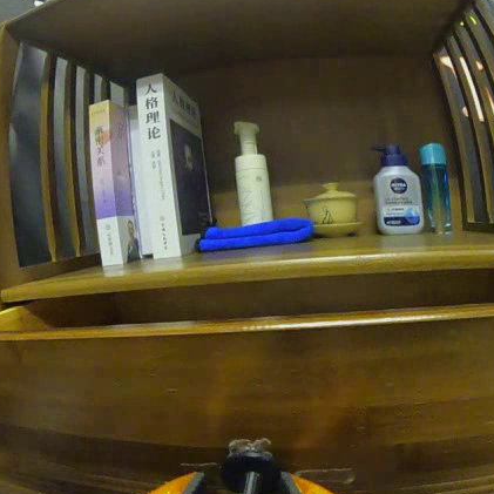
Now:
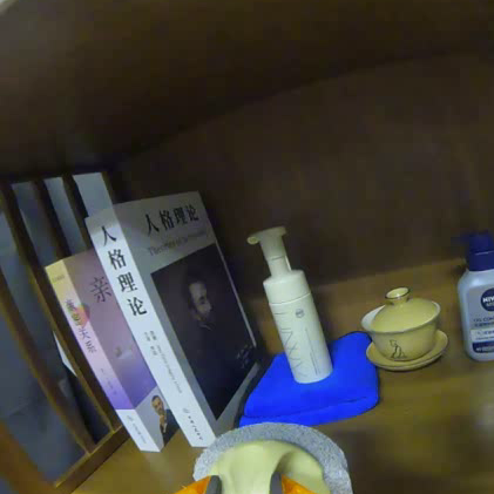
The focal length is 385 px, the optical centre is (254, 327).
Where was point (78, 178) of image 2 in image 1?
[112, 84]
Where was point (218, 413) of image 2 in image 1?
[184, 233]
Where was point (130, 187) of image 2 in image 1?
hidden
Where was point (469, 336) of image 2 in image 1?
[381, 212]
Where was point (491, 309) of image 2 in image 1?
[397, 192]
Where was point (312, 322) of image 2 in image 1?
[266, 188]
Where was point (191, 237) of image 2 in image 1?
[191, 123]
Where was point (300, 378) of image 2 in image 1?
[251, 222]
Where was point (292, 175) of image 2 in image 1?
[268, 109]
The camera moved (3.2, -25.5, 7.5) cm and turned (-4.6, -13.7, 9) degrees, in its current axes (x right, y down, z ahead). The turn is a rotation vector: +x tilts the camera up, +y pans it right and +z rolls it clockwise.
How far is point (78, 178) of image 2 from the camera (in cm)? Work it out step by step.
Same point in image 1: (112, 84)
Lens distortion: too large to triangulate
Depth ≈ 43.4 cm
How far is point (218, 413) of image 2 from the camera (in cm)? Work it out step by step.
Same point in image 1: (184, 233)
Lens distortion: too large to triangulate
Depth ≈ 36.2 cm
